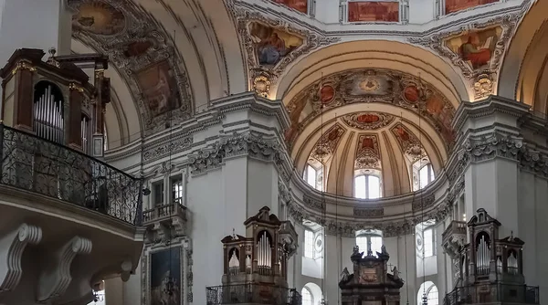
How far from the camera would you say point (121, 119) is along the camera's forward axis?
2819cm

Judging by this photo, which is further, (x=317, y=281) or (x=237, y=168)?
(x=317, y=281)

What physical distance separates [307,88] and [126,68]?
613 centimetres

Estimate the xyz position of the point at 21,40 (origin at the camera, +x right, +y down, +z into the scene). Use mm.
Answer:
(-3802, -1684, 13062)

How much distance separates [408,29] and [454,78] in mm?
2084

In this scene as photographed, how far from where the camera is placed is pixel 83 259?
1198cm

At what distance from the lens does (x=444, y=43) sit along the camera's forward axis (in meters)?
26.7

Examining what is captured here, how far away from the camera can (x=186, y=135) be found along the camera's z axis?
26.4 metres

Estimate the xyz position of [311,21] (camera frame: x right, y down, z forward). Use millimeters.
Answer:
(1175, -4062, 26891)

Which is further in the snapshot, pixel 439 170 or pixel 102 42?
pixel 439 170

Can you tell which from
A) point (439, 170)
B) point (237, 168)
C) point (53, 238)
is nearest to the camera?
point (53, 238)

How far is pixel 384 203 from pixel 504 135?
10584mm

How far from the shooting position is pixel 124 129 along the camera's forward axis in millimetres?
28281

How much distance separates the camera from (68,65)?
494 inches

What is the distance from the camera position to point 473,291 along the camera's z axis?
2359 centimetres

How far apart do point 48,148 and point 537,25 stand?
1789 centimetres

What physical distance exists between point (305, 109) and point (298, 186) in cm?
310

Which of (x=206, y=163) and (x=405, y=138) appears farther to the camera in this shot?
(x=405, y=138)

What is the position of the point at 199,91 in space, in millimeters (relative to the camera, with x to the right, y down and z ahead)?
(-2260, -1844, 26344)

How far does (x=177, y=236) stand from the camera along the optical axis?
2520cm

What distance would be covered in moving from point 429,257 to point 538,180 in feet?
28.4

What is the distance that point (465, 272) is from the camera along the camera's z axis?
80.2 feet

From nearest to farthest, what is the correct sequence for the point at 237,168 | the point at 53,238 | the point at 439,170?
the point at 53,238 → the point at 237,168 → the point at 439,170
